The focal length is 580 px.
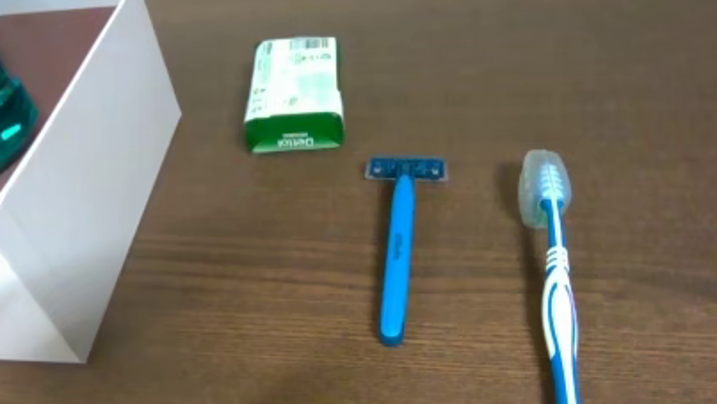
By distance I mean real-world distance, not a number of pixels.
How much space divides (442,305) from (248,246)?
102 mm

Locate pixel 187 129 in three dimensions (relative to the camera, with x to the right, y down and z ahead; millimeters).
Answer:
(-112, -47, 370)

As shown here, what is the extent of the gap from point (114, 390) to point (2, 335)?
5.4cm

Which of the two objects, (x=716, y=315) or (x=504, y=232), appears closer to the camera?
(x=716, y=315)

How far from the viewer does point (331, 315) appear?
0.262m

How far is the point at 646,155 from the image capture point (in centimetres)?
33.0

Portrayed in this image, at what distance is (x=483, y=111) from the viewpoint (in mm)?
366

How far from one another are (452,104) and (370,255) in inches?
5.19

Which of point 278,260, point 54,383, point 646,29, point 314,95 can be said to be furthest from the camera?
point 646,29

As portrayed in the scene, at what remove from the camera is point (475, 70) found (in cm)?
39.9

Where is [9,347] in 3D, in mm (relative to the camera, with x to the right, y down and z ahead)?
(-155, 65, 235)

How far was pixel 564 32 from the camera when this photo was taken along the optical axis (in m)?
0.424

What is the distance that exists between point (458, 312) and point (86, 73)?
0.651ft

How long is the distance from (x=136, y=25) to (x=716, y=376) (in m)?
0.314

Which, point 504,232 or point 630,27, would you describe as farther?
point 630,27

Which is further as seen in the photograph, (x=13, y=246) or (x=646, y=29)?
(x=646, y=29)

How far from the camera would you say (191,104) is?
39.0cm

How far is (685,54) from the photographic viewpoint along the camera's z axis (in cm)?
39.6

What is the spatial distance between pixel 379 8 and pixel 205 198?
9.18 inches

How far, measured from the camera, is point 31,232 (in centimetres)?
20.5

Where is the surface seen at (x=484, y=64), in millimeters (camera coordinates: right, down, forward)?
(82, -90, 401)

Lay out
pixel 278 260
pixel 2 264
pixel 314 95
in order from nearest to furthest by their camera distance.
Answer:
pixel 2 264 → pixel 278 260 → pixel 314 95

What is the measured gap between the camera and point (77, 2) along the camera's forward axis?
0.321 meters
